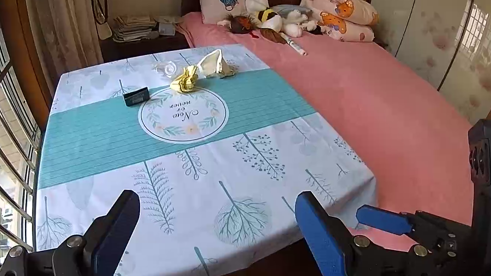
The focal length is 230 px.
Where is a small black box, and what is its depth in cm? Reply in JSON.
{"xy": [136, 97], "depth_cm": 50.9}
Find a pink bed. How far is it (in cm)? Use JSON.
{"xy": [375, 103], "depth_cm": 90.5}
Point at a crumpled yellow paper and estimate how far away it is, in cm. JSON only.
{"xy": [185, 80], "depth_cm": 54.9}
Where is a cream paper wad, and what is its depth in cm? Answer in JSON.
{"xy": [215, 63], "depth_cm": 61.2}
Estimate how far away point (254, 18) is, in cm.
139.3
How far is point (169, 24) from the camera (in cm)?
132.7
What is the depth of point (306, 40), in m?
1.37
